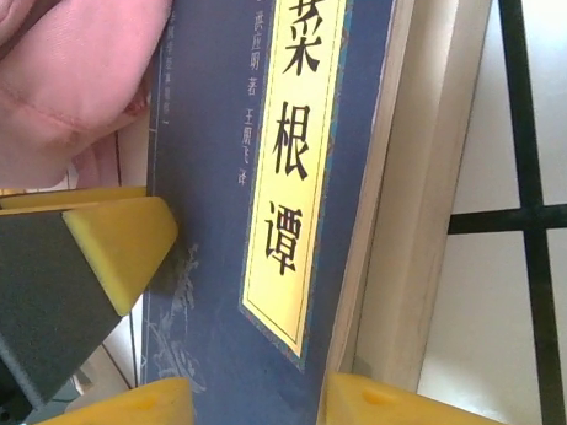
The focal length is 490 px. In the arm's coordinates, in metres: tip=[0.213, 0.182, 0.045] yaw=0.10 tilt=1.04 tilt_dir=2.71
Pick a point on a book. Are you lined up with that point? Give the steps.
Book: pixel (279, 63)
Where the gripper would land if it went straight down: (356, 375)
Offset right in the picture ≈ -0.019 m
Offset up in the picture ≈ 0.073 m
Picture right, in the arm's axes = (cos(yaw), sin(yaw)) = (cos(0.10), sin(0.10)) = (0.995, 0.100)
Picture up, in the arm's axes = (-sin(yaw), cos(yaw)) = (-0.100, 0.995)
Move = offset right · picture right + offset up · picture up = -0.019 · (0.995, 0.100) + 0.073 · (-0.100, 0.995) = (-0.026, 0.071) m
Target = tip + move = (0.213, 0.182) + (-0.026, 0.071) = (0.187, 0.253) m
Distance to move = √((-0.026)² + 0.071²) = 0.076 m
Lined up (within 0.02 m)? 0.076 ≥ 0.02, so no
